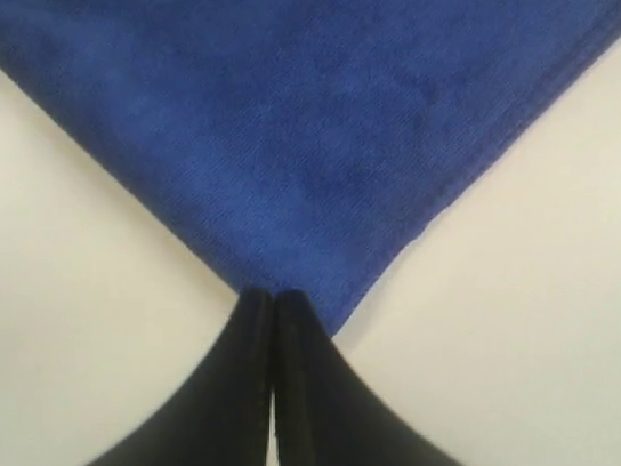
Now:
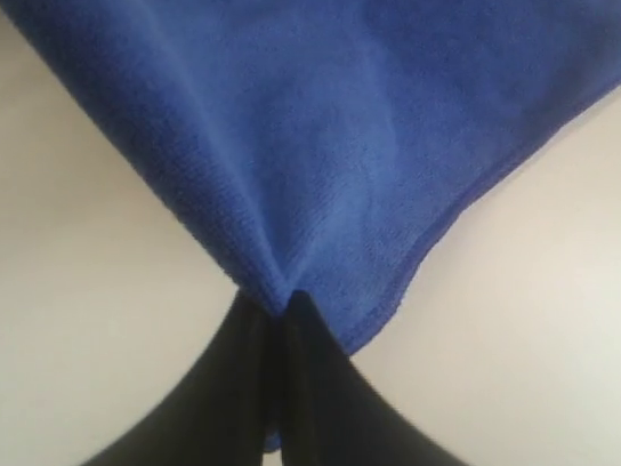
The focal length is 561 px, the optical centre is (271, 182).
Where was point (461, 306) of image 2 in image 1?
[447, 302]
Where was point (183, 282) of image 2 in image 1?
[60, 336]
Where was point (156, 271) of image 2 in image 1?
[25, 327]
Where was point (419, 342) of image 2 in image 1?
[392, 362]
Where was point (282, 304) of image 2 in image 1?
on the gripper
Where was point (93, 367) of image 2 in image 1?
out of view
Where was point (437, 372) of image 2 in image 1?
[425, 400]
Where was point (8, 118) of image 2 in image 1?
out of view
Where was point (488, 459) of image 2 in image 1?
out of view
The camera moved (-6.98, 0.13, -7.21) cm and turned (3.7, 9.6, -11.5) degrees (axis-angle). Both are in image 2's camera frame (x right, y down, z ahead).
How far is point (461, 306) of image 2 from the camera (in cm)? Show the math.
Match in image 1: (447, 302)
Lens distortion: small
Without the rotation = (447, 302) rotated by (-3.7, -9.6, 11.5) degrees = (321, 359)
Disparity in x = 321 - 461 = -140 px
Pixels from centre = 321 - 271 = 50 px
Depth = (focal length · move right - pixels from centre · move ahead) / disparity = (561 · (-6.98) - 50 · (-7.21)) / (-140) = (-3915.78 - (-360.5)) / (-140) = -3555.28 / (-140) = 25.4 cm
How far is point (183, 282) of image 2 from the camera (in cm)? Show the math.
Match in image 1: (60, 336)
Lens distortion: small
Without the rotation = (60, 336) rotated by (-3.7, -9.6, 11.5) degrees = (-95, 331)
Disparity in x = -95 - 183 = -278 px
Pixels from centre = -95 - 271 = -366 px
Depth = (focal length · move right - pixels from centre · move ahead) / disparity = (561 · (-6.98) - (-366) · (-7.21)) / (-278) = (-3915.78 - 2638.86) / (-278) = -6554.64 / (-278) = 23.6 cm
